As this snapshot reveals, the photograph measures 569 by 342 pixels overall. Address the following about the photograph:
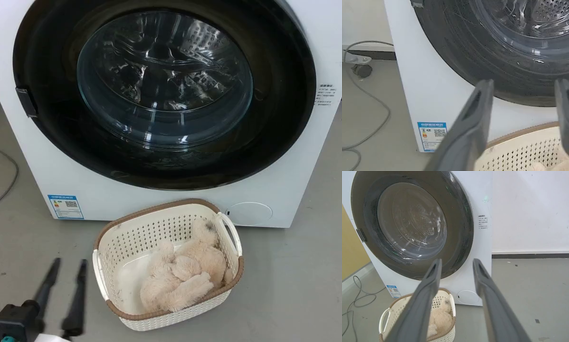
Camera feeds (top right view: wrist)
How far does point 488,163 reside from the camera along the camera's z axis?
1.808 ft

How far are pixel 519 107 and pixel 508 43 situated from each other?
16.1 centimetres

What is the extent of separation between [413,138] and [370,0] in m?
0.613

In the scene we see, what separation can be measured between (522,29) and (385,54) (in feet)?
2.775

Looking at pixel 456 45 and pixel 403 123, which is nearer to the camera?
pixel 456 45

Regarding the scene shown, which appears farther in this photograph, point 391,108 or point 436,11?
point 391,108

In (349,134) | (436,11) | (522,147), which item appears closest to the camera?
(436,11)

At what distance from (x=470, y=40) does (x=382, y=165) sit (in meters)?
0.462

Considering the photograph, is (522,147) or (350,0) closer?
(522,147)

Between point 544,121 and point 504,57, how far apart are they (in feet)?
0.700

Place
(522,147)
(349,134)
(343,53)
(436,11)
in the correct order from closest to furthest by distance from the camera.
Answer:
(436,11) → (522,147) → (349,134) → (343,53)

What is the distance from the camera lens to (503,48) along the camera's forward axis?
47.9 cm

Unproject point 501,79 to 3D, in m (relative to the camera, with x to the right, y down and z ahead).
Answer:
(0.091, -0.011, 0.480)

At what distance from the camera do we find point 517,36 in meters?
0.492

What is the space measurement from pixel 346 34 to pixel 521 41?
0.919 meters

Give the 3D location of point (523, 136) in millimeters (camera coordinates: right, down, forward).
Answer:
(158, 124, 551)

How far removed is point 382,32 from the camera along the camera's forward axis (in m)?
1.142

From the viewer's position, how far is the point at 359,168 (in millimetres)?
735

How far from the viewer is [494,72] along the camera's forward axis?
476 millimetres

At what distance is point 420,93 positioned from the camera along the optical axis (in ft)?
1.895

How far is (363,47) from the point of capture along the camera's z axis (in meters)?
1.205

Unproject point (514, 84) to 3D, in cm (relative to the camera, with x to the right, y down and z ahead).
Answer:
(11.9, -0.1, 48.2)

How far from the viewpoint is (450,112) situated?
597 mm
